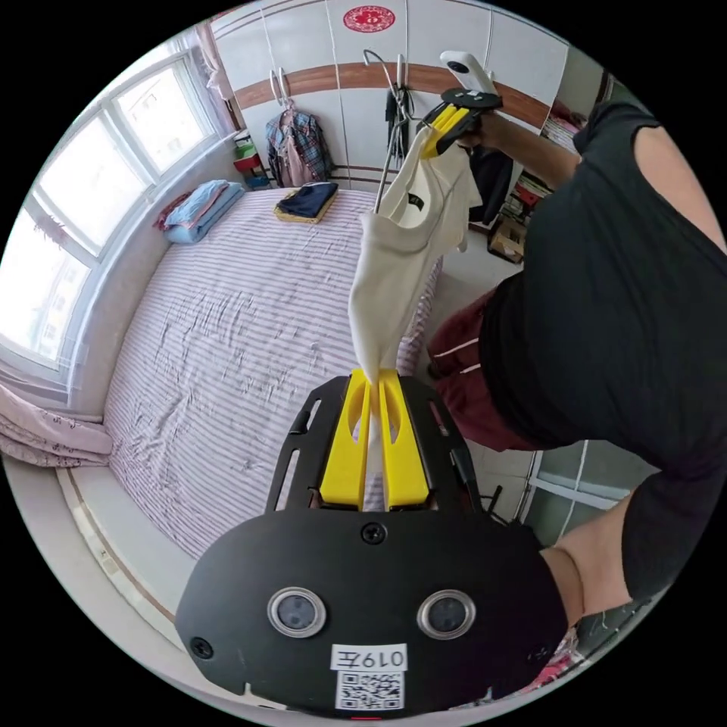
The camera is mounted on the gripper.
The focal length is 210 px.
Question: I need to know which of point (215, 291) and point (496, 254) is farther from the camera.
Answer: point (496, 254)

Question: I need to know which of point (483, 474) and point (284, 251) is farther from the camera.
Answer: point (483, 474)

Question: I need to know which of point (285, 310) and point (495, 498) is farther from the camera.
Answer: point (495, 498)

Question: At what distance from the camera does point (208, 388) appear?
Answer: 99.2 centimeters

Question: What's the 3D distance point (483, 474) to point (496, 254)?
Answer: 222.9 centimeters

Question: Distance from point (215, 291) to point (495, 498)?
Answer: 265.5 centimeters

